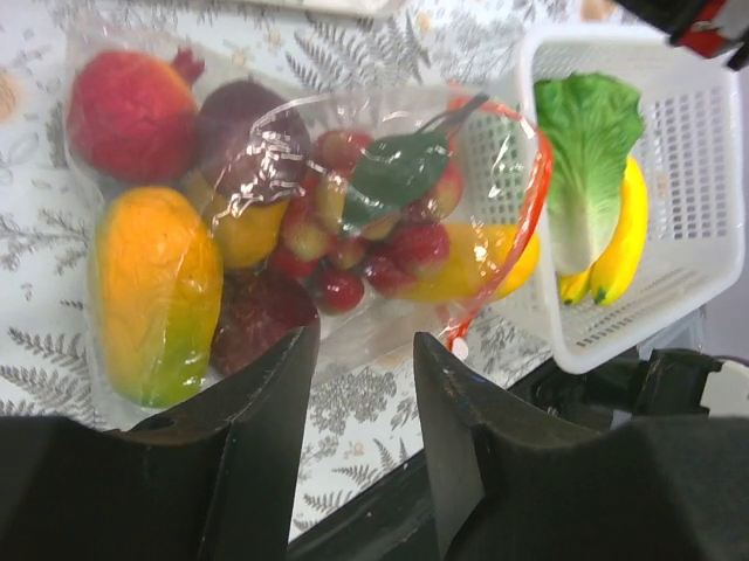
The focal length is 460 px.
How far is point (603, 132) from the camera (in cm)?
35.5
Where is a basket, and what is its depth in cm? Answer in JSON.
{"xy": [687, 152], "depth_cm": 51.1}
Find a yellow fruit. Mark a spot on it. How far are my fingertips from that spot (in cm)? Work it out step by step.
Where the fingertips would meet: at (361, 340), depth: about 14.9 cm
Yellow fruit: at (614, 269), depth: about 43.3 cm
Forward = object depth - fingertip depth = 43.3 - 14.9 = 28.4 cm
Right of the fingertips: about 23.8 cm
Down from the fingertips: about -3.3 cm
Total distance = sqrt(forward^2 + right^2 + down^2) = sqrt(28.4^2 + 23.8^2 + (-3.3)^2) = 37.2 cm
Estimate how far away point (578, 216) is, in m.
0.375
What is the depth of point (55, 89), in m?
0.259
